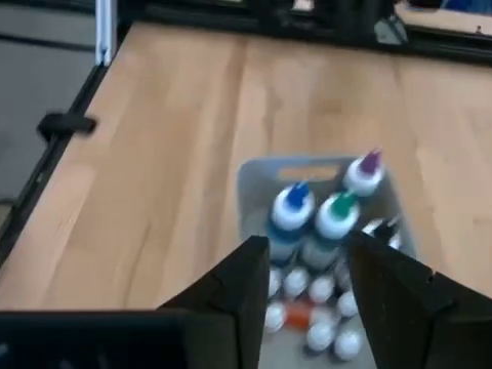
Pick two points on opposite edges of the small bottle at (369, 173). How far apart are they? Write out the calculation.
Actual size ≈ 2.8 cm
Edges: (350, 163), (381, 180)
Size in the image = √((381 - 350)² + (180 - 163)²) = 35 px
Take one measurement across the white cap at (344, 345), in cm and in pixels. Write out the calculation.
Actual size ≈ 2.2 cm
Edges: (334, 345), (361, 345)
Size in the image = 361 - 334 = 27 px
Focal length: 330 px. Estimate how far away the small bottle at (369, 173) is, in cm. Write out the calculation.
Distance = focal length · actual size / size in the image = 330 · 2.8 / 35 = 26.4 cm
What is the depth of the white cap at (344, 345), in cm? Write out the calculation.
Distance = focal length · actual size / size in the image = 330 · 2.2 / 27 = 26.9 cm
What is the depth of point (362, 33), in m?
0.530
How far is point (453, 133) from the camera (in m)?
0.457
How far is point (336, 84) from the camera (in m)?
0.488
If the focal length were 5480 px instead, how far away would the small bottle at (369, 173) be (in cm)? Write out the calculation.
Distance = focal length · actual size / size in the image = 5480 · 2.8 / 35 = 438.4 cm
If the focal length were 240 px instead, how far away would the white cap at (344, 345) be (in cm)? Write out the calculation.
Distance = focal length · actual size / size in the image = 240 · 2.2 / 27 = 19.6 cm
